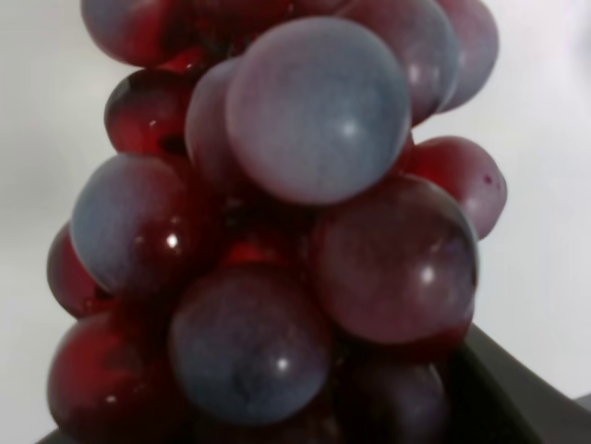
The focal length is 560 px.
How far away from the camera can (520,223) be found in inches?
12.32

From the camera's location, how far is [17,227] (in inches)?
11.90

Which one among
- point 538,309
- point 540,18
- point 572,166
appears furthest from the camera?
point 538,309

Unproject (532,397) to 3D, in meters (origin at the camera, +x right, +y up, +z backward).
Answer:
(0.031, -0.023, -0.077)

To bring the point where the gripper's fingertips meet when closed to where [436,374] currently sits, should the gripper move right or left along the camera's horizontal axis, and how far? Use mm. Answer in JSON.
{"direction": "right", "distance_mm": 18}

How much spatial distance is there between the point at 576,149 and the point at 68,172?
0.264 m

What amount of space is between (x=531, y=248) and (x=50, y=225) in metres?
0.264

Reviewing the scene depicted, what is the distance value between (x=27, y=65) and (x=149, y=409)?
9.56 inches

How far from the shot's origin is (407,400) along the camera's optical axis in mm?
82

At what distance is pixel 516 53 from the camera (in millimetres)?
277

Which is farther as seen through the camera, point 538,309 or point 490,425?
point 538,309

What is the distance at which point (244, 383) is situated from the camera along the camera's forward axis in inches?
2.84

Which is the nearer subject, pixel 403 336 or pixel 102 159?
pixel 403 336

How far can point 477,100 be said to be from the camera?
285mm

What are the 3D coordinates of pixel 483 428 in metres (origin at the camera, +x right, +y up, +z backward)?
(0.025, -0.027, -0.076)

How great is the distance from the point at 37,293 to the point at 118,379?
27.3 cm

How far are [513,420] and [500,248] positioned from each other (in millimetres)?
261

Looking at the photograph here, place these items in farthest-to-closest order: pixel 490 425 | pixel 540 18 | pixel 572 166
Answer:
1. pixel 572 166
2. pixel 540 18
3. pixel 490 425

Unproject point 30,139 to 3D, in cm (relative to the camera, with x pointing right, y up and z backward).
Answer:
(-13.4, 4.2, -28.4)

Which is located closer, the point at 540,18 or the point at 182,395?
the point at 182,395

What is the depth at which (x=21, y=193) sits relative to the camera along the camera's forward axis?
295 millimetres

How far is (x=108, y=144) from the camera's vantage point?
286 millimetres

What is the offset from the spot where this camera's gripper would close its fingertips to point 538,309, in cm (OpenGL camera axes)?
(13.8, -2.3, -21.5)

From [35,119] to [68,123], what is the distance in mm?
16

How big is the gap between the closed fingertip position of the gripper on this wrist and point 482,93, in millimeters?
207

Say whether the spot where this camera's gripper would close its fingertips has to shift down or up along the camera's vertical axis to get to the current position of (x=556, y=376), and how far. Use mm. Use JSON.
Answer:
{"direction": "down", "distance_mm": 68}

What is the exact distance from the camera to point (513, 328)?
34.0 cm
